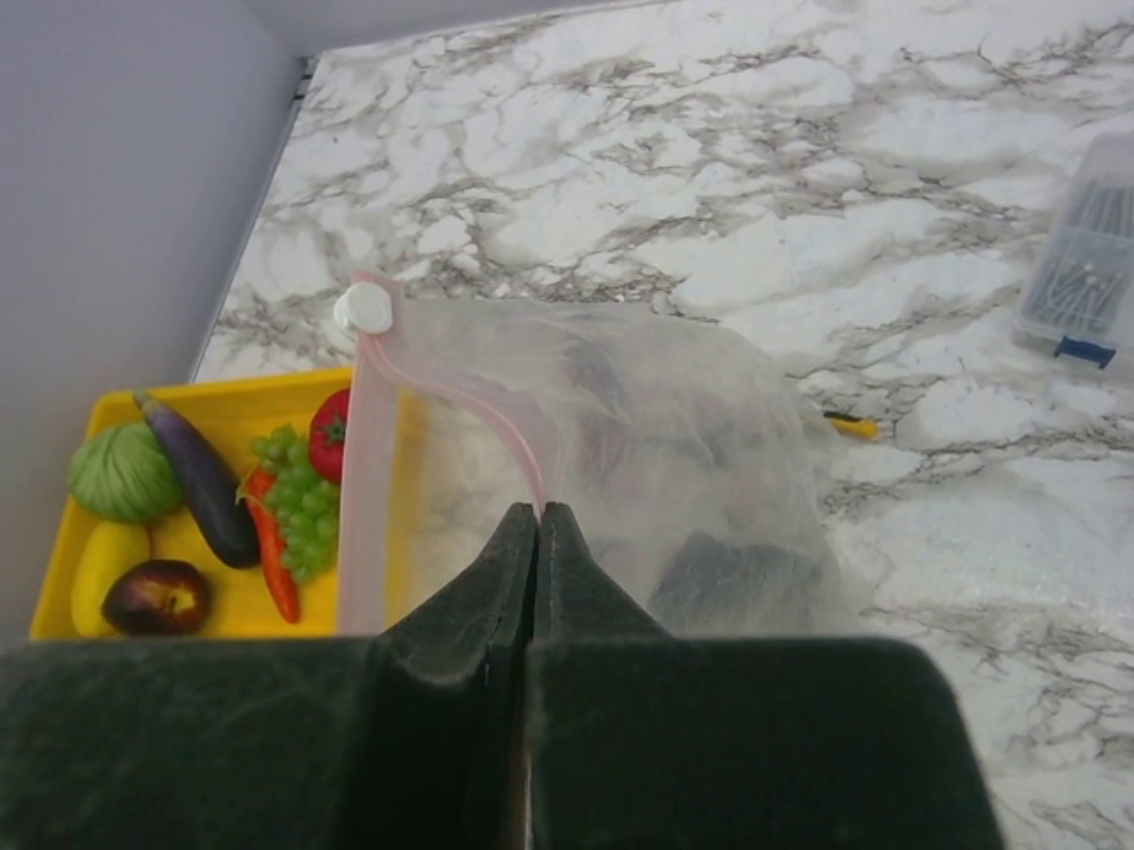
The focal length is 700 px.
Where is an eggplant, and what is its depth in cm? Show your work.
Pixel: (209, 486)
Edge pixels: (181, 485), (223, 464)
Size in the image = sqrt((223 - 181)^2 + (485 - 464)^2) = 47 px
True size ≈ 4.0 cm
Depth = focal length * true size / size in the image = 700 * 4.0 / 47 = 59.6 cm
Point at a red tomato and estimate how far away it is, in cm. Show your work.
Pixel: (328, 424)
Edge pixels: (323, 477), (330, 398)
Size in the image = sqrt((330 - 323)^2 + (477 - 398)^2) = 79 px
True size ≈ 6.4 cm
Depth = focal length * true size / size in the image = 700 * 6.4 / 79 = 56.7 cm
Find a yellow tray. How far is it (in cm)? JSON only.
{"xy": [234, 411], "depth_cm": 65.4}
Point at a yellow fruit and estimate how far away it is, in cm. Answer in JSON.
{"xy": [116, 548], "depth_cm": 63.4}
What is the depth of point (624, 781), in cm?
3.0
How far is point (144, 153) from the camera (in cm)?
71.1
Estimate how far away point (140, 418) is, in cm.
66.4
